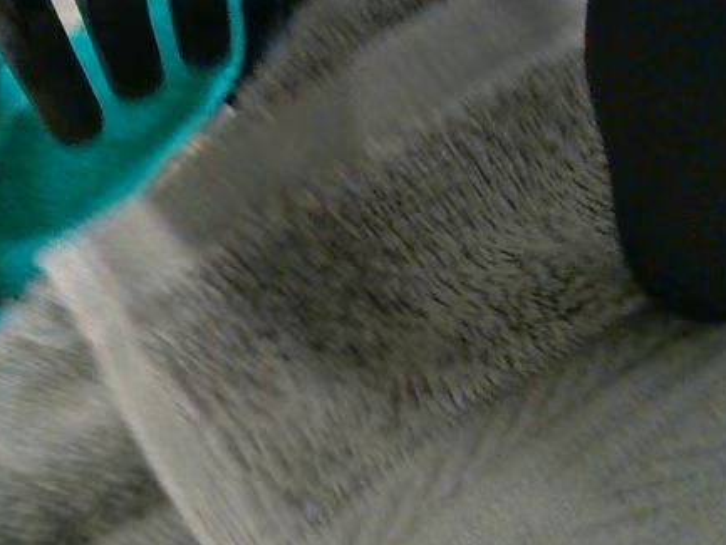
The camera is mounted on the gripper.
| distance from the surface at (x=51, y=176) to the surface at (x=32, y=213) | 0.8 inches. |
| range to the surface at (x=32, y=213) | 9.0 inches. |
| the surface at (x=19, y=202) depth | 9.0 inches. |
